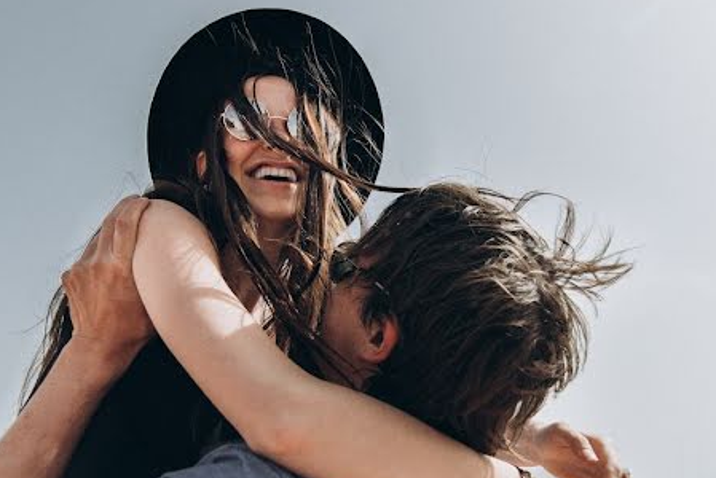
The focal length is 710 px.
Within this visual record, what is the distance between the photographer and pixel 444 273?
4.14 feet

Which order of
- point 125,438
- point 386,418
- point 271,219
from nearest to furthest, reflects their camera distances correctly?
point 386,418
point 125,438
point 271,219

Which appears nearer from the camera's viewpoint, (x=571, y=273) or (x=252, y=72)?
(x=571, y=273)

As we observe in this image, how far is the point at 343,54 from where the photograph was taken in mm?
2214

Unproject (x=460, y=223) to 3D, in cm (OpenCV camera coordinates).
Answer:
(19, -3, 134)

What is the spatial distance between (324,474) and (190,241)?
531mm

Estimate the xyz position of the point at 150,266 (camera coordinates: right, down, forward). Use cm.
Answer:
(-37, 5, 128)

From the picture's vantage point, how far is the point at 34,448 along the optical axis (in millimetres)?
1184

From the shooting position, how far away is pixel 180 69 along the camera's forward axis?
2110 millimetres

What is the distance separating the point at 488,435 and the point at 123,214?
2.74 feet

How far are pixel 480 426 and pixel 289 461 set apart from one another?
0.43 m

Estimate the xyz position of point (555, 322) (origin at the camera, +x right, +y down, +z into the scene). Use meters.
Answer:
(0.37, 0.16, 1.32)

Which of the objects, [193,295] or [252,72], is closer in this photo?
[193,295]

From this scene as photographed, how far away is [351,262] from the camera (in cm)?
140

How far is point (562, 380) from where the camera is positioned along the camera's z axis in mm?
1395

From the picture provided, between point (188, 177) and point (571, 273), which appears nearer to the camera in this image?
point (571, 273)

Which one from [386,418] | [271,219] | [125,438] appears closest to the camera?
[386,418]

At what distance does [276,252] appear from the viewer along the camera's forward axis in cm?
183

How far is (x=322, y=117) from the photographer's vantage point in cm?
204

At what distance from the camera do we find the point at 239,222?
1.65 m

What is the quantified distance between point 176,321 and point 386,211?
0.46 metres

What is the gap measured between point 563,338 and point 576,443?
0.67 metres

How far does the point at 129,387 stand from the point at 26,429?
0.92ft
